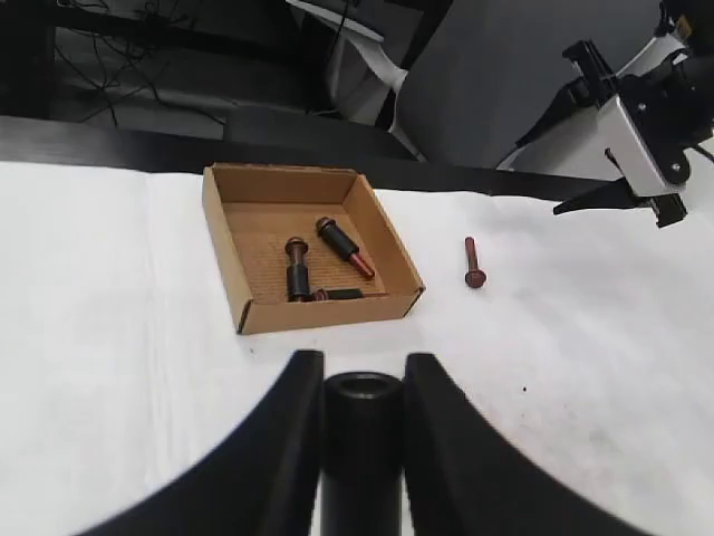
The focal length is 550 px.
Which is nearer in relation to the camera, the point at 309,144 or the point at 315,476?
the point at 315,476

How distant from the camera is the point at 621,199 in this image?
44.3 cm

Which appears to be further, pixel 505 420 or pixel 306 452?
pixel 505 420

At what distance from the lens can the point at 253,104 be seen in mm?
1999

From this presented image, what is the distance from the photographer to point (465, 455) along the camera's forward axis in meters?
0.077

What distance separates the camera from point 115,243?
0.430m

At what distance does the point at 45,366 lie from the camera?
1.126ft

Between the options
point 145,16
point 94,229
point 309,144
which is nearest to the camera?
point 94,229

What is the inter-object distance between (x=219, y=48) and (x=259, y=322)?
1945mm

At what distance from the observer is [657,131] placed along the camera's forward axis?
38.3 centimetres

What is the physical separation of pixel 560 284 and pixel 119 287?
1.435 ft

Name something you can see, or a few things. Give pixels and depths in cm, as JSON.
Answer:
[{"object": "black sleeve", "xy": [359, 437], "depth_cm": 10.4}]

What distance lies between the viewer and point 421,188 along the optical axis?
0.646 meters

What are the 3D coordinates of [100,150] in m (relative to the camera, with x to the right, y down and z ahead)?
(-0.234, -0.085, 0.504)

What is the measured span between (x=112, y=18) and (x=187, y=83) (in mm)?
313

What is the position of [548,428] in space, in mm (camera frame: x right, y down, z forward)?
(153, 148, 446)

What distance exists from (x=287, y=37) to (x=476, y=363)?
7.097ft

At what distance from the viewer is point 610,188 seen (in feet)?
1.472
